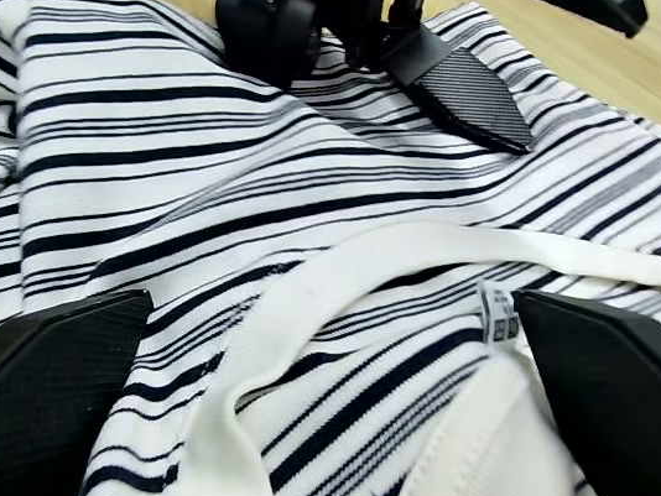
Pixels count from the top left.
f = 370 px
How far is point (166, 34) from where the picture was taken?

Around 0.158 meters.

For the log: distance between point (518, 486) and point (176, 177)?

It's about 0.124 meters.

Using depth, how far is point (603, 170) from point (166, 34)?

About 0.184 meters.

